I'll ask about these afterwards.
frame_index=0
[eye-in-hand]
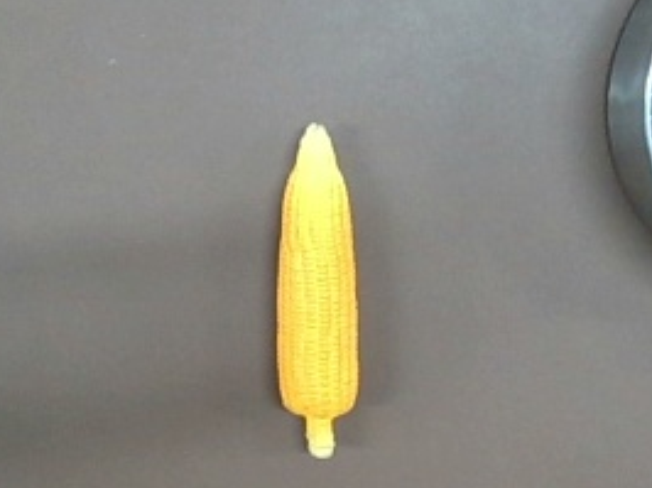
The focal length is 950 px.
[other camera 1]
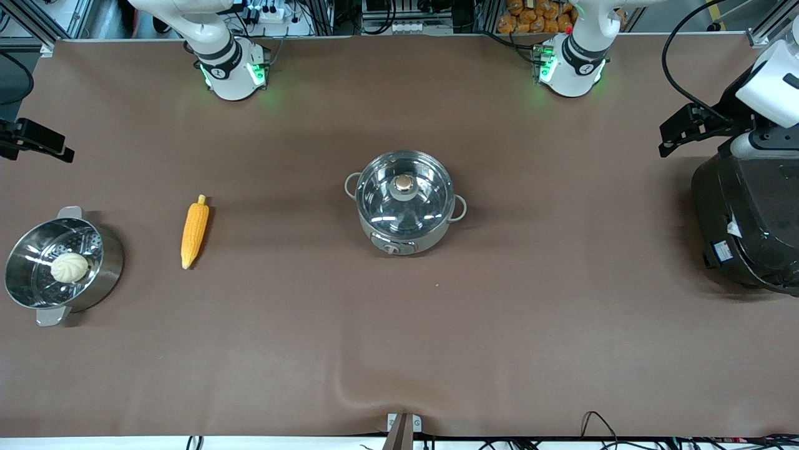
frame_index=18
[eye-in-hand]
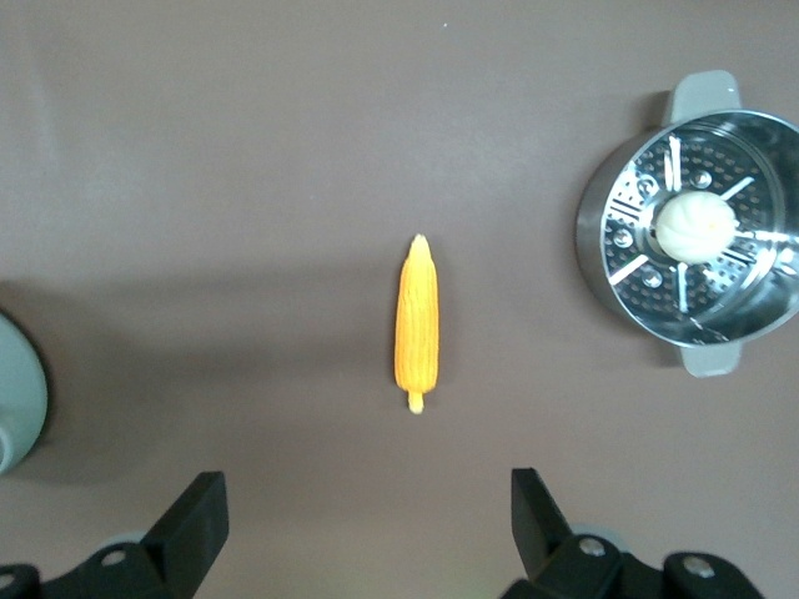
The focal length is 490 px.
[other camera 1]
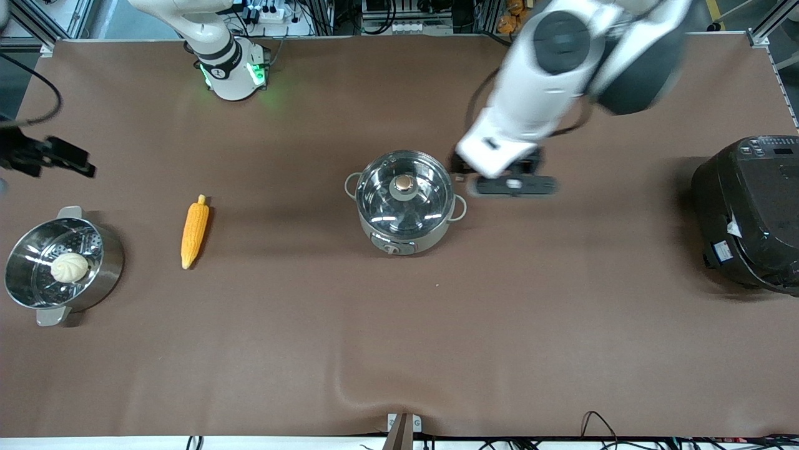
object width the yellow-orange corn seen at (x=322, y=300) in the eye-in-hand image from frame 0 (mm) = 49
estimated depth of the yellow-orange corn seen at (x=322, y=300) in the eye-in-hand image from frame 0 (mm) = 571
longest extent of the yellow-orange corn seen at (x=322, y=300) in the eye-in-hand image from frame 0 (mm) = 211
